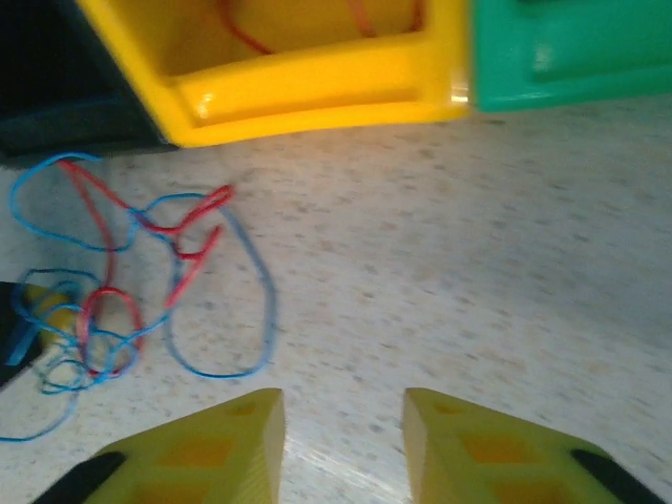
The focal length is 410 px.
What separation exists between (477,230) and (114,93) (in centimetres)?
15.4

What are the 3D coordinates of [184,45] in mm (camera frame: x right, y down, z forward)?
(-61, -84, 163)

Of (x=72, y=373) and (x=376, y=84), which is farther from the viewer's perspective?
(x=72, y=373)

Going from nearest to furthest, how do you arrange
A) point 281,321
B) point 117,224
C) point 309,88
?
point 309,88
point 281,321
point 117,224

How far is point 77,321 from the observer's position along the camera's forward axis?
228 millimetres

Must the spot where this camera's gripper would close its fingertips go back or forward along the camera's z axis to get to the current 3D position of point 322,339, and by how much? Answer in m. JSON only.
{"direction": "forward", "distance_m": 0.085}

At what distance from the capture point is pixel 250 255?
0.193 metres

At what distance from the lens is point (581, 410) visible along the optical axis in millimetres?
141

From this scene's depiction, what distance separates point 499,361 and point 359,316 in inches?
2.22

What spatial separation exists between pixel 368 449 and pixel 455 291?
0.075m

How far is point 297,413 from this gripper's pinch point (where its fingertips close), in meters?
0.096

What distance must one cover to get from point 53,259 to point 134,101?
140 millimetres

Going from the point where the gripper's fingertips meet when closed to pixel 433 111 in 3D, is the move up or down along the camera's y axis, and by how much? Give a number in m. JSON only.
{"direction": "up", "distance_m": 0.082}

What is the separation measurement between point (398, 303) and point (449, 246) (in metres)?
0.031

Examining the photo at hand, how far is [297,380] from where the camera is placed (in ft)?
0.596

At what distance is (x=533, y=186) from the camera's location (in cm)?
15.0

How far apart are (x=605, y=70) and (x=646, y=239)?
60 millimetres

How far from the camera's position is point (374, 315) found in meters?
0.170

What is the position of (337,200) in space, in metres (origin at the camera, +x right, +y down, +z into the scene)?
(0.000, -0.024, 0.178)

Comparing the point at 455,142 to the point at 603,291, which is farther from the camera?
the point at 455,142

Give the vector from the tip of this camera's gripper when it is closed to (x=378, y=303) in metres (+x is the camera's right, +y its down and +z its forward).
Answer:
(0.015, -0.015, 0.077)

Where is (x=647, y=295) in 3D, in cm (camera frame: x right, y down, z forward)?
(10.3, 1.3, 13.6)

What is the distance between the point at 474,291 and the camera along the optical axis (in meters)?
0.156

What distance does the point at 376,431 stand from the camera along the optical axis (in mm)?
168

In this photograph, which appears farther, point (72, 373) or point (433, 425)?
point (72, 373)

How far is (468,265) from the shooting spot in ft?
0.516

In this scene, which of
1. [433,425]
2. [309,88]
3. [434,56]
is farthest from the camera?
[309,88]
